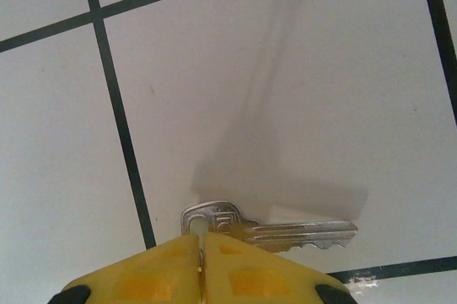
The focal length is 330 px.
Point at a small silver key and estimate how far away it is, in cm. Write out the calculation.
Location: (222, 215)
Edges: (181, 216), (348, 242)
Size in the image = √((348 - 181)² + (242 - 216)²) = 169 px
Real size ≈ 5.2 cm
Depth = focal length · real size / size in the image = 330 · 5.2 / 169 = 10.2 cm
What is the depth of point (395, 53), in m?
0.10
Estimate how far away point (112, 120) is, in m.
0.11
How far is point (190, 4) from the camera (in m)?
0.11
